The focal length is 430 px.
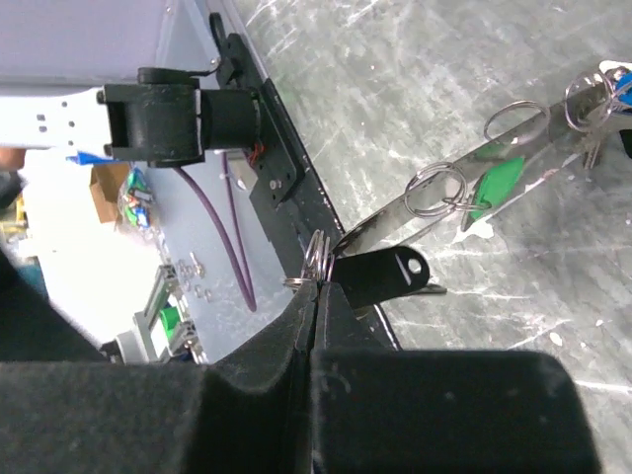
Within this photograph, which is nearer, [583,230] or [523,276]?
[583,230]

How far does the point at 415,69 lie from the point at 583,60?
0.115m

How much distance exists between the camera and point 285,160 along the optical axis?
1.441 ft

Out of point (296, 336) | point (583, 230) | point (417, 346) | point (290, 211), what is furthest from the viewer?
point (290, 211)

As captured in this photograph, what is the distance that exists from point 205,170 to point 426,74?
0.410 metres

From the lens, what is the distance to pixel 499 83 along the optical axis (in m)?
0.251

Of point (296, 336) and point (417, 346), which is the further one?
point (417, 346)

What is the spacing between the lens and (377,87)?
332 mm

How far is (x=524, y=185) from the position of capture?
24.9 cm

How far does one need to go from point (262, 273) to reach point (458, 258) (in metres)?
0.297

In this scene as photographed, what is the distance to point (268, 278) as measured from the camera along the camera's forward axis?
1.753ft

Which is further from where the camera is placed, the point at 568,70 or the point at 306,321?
the point at 568,70

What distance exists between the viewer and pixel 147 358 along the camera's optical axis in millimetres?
1017

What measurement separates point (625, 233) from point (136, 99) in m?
0.377

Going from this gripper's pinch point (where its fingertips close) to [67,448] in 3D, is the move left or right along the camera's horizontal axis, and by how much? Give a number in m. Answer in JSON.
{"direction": "left", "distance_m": 0.020}

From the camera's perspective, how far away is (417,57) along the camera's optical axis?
0.296m

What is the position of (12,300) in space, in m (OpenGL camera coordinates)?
(-0.131, -0.027, -0.191)

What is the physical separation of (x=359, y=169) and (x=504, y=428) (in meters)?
0.346

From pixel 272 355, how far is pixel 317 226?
0.349m

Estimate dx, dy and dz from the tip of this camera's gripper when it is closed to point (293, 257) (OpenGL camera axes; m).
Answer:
(-0.027, -0.004, -0.321)

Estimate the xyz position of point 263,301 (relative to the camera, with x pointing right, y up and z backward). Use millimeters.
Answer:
(-67, -83, -555)

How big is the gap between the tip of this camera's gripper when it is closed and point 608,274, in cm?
16.9

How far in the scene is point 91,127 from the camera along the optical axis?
391 mm

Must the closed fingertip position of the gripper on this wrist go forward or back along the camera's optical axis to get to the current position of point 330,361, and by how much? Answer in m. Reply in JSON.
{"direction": "back", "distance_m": 0.116}

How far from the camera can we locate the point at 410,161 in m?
0.319

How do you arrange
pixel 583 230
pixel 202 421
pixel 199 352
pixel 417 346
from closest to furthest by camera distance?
pixel 202 421
pixel 583 230
pixel 417 346
pixel 199 352

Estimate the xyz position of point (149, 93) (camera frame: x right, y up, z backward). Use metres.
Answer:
(-0.144, 0.125, -0.379)
